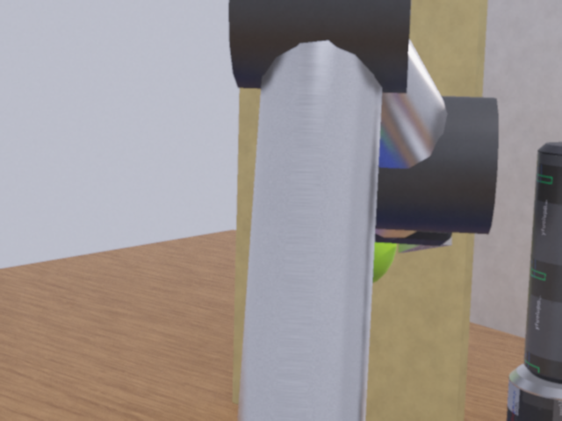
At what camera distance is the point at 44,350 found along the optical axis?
3916mm

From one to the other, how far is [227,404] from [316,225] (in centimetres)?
297.7

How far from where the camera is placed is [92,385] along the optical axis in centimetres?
351.1

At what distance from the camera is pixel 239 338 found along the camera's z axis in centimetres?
331.8

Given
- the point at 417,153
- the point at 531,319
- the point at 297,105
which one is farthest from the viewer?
the point at 531,319

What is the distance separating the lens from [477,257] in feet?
14.717

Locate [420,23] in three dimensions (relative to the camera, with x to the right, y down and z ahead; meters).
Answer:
(0.389, -0.524, 2.775)

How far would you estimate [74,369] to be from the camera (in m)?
3.684

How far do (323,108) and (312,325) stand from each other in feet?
0.331

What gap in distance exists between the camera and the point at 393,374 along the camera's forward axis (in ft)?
9.660

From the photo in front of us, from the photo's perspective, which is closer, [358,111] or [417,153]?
[358,111]

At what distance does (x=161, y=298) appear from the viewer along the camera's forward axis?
15.830 ft

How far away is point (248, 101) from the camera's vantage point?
10.479ft

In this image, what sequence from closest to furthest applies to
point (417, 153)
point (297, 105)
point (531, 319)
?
point (297, 105), point (417, 153), point (531, 319)

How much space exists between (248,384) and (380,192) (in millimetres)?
143

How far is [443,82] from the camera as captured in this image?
2.748 meters

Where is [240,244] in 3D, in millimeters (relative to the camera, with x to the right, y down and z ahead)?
(-135, 112, 3275)

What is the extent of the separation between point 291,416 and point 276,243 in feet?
0.258

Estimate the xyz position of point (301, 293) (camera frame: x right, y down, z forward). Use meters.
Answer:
(0.009, 0.038, 0.449)

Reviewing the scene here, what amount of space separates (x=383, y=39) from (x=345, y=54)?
0.019m

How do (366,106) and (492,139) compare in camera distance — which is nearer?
(366,106)

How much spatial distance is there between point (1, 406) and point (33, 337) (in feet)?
2.748
